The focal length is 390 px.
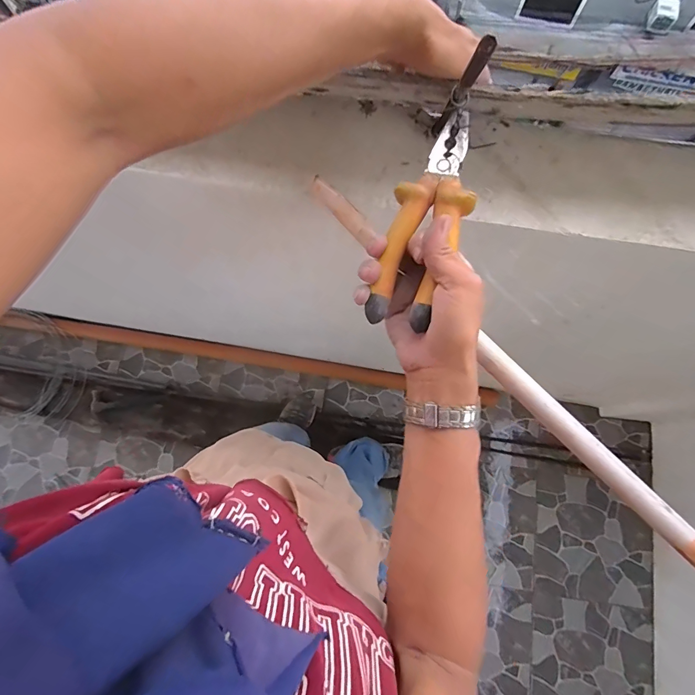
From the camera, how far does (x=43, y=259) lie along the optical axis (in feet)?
0.570

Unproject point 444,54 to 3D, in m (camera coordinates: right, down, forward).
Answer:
(0.079, -0.238, 0.319)

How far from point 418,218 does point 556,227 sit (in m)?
0.198

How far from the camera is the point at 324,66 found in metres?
0.272

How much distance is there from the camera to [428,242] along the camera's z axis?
0.983 feet

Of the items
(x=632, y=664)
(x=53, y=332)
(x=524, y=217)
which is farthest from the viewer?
(x=53, y=332)

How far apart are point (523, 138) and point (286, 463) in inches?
18.84

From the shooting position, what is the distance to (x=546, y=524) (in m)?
1.212

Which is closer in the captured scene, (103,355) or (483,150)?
(483,150)

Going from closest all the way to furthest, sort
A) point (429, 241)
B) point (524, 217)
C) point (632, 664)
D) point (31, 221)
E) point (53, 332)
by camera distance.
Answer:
point (31, 221) → point (429, 241) → point (524, 217) → point (632, 664) → point (53, 332)

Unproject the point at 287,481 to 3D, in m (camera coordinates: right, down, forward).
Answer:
(-0.056, 0.125, 0.368)

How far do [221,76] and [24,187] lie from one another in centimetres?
12.3

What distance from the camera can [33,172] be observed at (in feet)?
0.528

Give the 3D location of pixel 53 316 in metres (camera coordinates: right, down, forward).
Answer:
(-1.003, -0.106, 1.338)

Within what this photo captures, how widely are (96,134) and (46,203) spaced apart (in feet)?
0.156

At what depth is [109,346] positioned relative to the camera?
4.536 ft

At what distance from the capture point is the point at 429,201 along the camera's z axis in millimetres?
334

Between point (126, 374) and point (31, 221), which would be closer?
point (31, 221)

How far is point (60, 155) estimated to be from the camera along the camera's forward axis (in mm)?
175

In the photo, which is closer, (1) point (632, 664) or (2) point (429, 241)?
(2) point (429, 241)

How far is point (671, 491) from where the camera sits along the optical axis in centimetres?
111.6

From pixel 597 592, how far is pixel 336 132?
139.3cm

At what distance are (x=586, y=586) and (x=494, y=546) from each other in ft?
0.869
